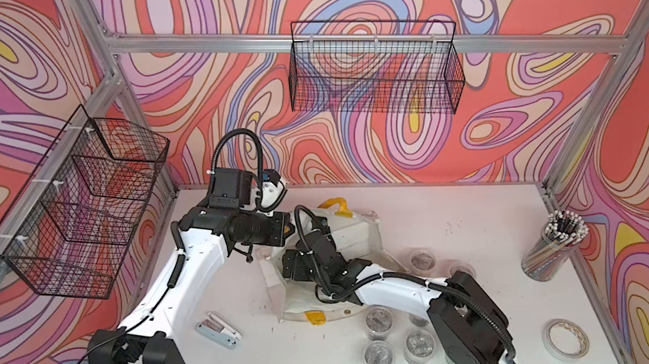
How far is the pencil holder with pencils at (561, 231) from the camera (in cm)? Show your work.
Actual size ≈ 10.3 cm
Opposite edges: (545, 247), (577, 215)
Size in pixels = √((577 − 545)² + (247 − 215)²) = 45 px
Focal length ≈ 400 px
Distance = focal length × actual size ÷ size in pixels = 400 × 10.3 ÷ 45 = 91.6 cm
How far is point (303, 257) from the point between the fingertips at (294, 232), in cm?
9.0
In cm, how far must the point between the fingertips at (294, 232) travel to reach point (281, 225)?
10.9
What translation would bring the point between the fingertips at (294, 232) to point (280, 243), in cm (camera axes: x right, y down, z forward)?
-1.1, 1.9, -10.9
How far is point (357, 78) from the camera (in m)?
0.999
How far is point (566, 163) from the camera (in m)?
1.181
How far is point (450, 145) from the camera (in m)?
1.159
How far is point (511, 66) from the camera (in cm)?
98.7
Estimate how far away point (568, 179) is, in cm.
119.1
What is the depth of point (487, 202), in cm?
125.6
